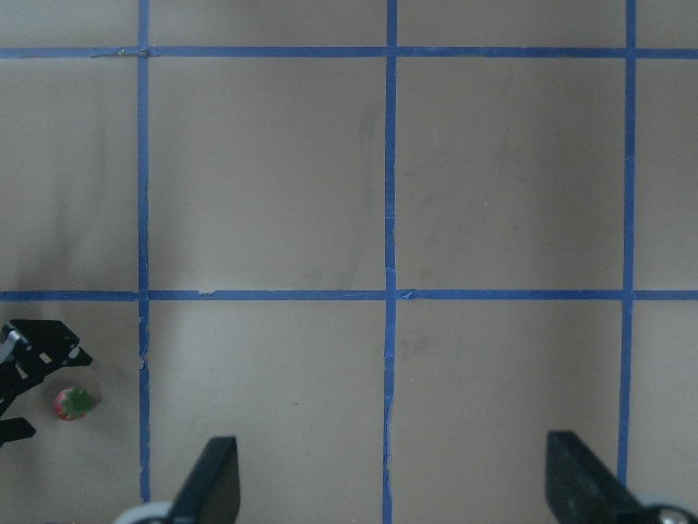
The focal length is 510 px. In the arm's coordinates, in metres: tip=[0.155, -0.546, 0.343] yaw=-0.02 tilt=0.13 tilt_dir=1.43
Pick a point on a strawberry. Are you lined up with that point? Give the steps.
Strawberry: at (73, 401)
Going straight down, the gripper lands at: (361, 331)
Offset right in the image ≈ -0.275 m
Offset up in the image ≈ -0.059 m
Image right, in the arm's axes = (cos(yaw), sin(yaw)) = (cos(-0.02), sin(-0.02)) = (1.000, -0.020)
Image up, in the arm's axes = (-sin(yaw), cos(yaw)) = (0.020, 1.000)
Move = offset right * image right + offset up * image up = -0.275 * (1.000, -0.020) + (-0.059) * (0.020, 1.000) = (-0.276, -0.053) m
Goal = tip + move = (0.155, -0.546) + (-0.276, -0.053) = (-0.121, -0.599) m
Distance to move = sqrt((-0.276)^2 + (-0.053)^2) = 0.281 m
Lined up (within 0.02 m)? 0.281 >= 0.02, so no
